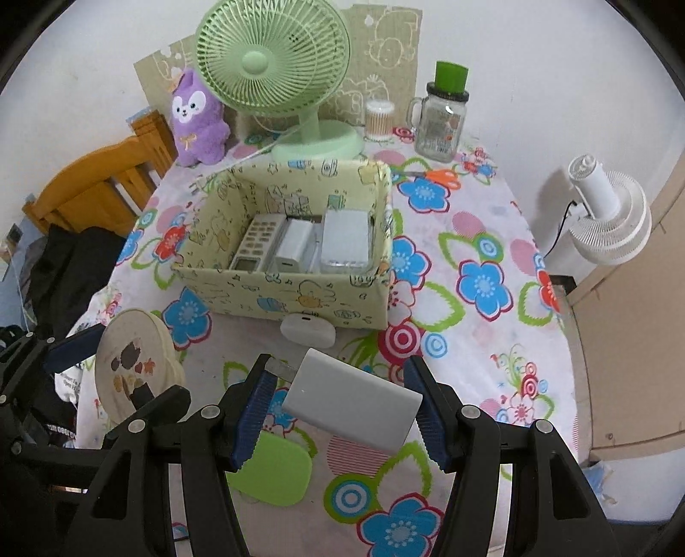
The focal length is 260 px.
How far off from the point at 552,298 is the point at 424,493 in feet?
0.969

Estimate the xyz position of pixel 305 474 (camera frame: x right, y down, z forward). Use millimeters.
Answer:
(-33, 169, 203)

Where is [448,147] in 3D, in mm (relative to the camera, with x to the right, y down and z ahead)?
(185, -249, 374)

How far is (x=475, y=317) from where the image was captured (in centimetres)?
27.3

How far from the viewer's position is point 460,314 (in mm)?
276

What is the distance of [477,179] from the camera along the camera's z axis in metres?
0.389

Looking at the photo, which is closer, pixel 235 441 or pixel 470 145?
pixel 235 441

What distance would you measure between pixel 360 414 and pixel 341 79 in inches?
13.92

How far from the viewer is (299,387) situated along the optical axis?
3.35 inches

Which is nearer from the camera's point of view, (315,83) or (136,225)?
(315,83)

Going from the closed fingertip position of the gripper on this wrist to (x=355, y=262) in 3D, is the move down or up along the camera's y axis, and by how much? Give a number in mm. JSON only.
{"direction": "up", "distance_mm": 68}

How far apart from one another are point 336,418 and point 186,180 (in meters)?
0.541

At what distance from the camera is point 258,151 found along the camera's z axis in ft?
1.441

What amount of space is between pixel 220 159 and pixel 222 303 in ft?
1.205

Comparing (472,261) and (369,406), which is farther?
(472,261)

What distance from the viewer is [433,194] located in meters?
0.368

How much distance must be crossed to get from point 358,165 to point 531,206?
2.332 ft

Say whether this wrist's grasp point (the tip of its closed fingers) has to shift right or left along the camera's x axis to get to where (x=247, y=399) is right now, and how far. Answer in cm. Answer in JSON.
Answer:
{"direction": "left", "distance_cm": 3.3}

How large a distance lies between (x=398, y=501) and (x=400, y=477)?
0.026 meters

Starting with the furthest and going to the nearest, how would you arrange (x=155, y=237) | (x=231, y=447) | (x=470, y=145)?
1. (x=470, y=145)
2. (x=155, y=237)
3. (x=231, y=447)

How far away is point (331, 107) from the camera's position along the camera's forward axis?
453 mm

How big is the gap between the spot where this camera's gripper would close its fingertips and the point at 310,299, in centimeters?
9.5

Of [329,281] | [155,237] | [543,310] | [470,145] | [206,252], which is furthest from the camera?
[470,145]

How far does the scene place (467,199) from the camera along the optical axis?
14.32 inches

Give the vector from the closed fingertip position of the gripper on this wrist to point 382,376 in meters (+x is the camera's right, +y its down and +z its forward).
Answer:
(0.041, 0.046, 0.121)

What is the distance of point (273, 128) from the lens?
0.495 metres

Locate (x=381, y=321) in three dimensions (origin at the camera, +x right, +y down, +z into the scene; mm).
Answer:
(37, 26, 238)
